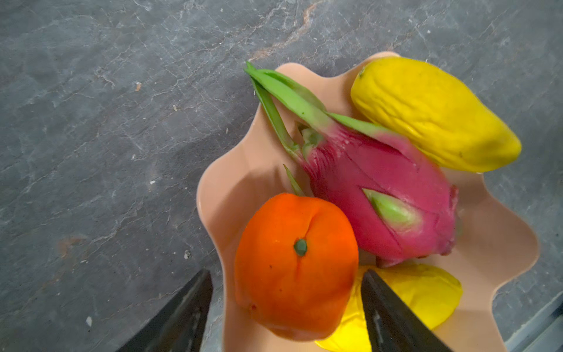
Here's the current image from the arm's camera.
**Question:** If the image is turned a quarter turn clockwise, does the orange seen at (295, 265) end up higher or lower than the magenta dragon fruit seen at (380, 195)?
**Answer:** Higher

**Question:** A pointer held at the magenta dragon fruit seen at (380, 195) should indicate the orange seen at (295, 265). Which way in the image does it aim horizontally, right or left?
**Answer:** Left

